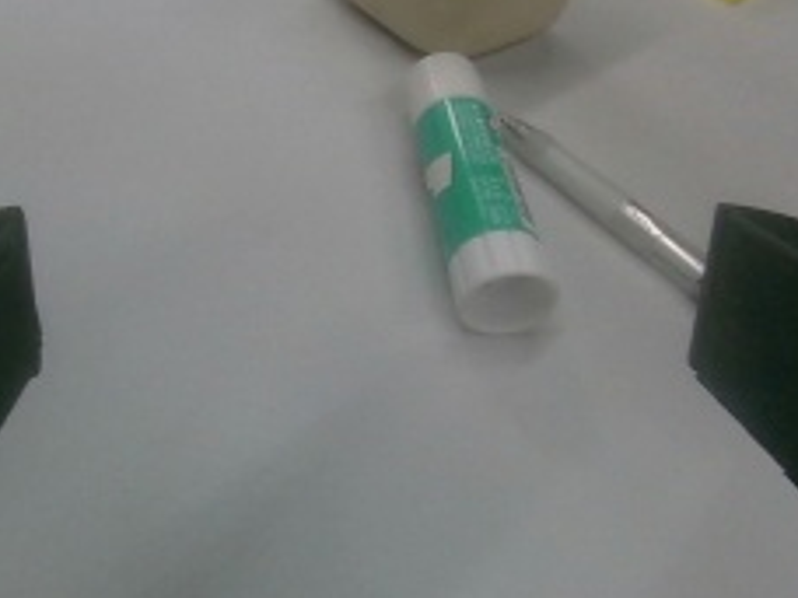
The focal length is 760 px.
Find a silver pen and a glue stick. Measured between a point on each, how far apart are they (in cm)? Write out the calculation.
Silver pen: pixel (586, 187), depth: about 23.6 cm
Glue stick: pixel (505, 292), depth: about 18.6 cm
Difference across the image: about 4.7 cm
Depth difference = 23.6 - 18.6 = 5.0 cm
Straight-line distance = sqrt(difference across the image^2 + depth difference^2) = sqrt(4.7^2 + 5.0^2) = 6.9 cm
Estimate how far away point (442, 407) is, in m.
0.181
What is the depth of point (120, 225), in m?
0.210
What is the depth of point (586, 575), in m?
0.156
